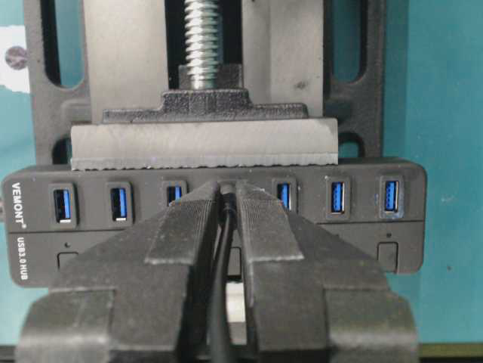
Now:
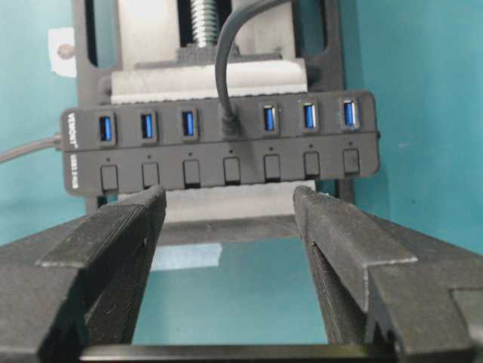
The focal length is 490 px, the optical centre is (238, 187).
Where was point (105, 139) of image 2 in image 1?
[63, 217]
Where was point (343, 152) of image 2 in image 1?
[378, 245]
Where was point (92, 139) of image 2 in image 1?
[45, 218]
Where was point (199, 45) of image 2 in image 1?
[194, 85]
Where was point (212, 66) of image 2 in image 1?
[210, 123]
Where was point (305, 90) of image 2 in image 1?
[335, 161]
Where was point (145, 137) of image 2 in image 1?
[116, 216]
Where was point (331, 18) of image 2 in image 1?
[374, 34]
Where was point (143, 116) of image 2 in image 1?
[114, 189]
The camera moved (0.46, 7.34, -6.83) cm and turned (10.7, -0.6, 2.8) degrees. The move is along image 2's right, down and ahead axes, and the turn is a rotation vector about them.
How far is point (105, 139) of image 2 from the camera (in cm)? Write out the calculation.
Match in image 1: (63, 217)
Lens distortion: small
Corrected for the turn = (63, 217) rotated by (-10.7, 0.6, -2.8) degrees = (67, 319)
Shift in y = 319 - 139 = 180 px
Pixels from centre = 319 - 187 = 132 px
Depth = (focal length * move down - pixels from centre * move ahead) / shift = (490 * 7.34 - 132 * (-6.83)) / 180 = (3596.6 - (-901.56)) / 180 = 4498.16 / 180 = 25.0 cm
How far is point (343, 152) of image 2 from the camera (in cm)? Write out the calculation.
Match in image 1: (378, 245)
Lens distortion: small
Corrected for the turn = (378, 245) rotated by (-10.7, 0.6, -2.8) degrees = (394, 334)
Shift in y = 334 - 152 = 182 px
Pixels from centre = 334 - 187 = 147 px
Depth = (focal length * move down - pixels from centre * move ahead) / shift = (490 * 7.34 - 147 * (-6.83)) / 182 = (3596.6 - (-1004.01)) / 182 = 4600.61 / 182 = 25.3 cm
